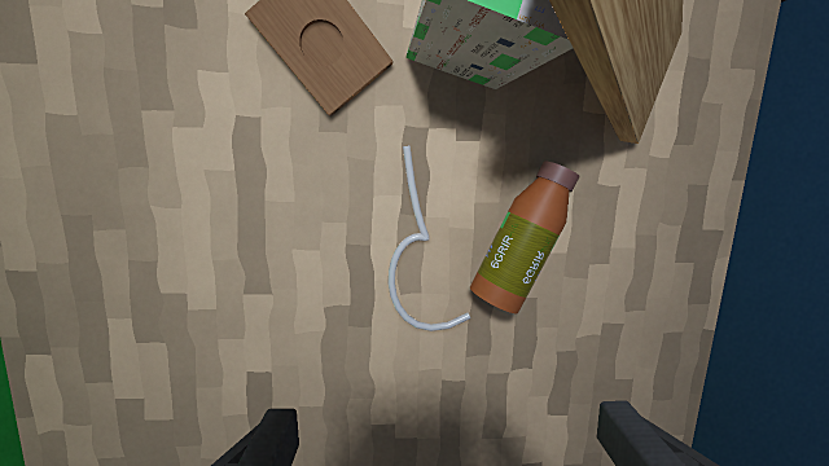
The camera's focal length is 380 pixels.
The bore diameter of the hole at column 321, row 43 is 0.031m.
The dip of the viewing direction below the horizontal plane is 77°.
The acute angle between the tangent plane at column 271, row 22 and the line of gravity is 90°.
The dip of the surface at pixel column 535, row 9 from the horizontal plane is 0°.
